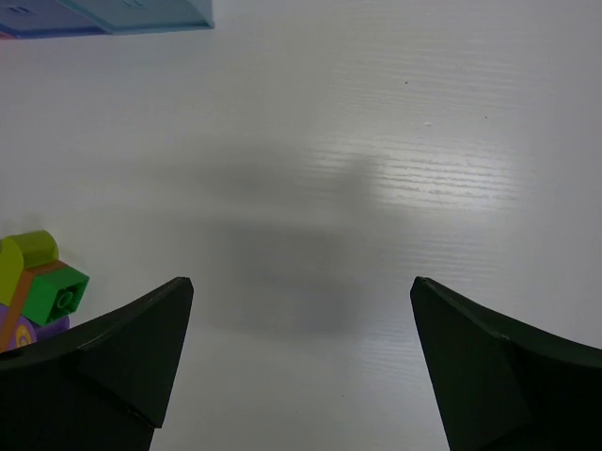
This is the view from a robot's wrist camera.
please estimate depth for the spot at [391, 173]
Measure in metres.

In camera coordinates, the spot at [391, 173] has a depth of 0.241 m.

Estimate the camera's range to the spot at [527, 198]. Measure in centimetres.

From the lens, the spot at [527, 198] is about 23.3 cm away.

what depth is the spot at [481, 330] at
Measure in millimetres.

The spot at [481, 330] appears at a camera distance of 91 mm.

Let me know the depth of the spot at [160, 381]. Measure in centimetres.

The spot at [160, 381] sits 11.5 cm from the camera.

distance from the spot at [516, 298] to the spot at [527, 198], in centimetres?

As the crow flies, the spot at [516, 298] to the spot at [527, 198] is 6.5 cm.

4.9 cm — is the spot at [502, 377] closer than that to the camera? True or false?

false

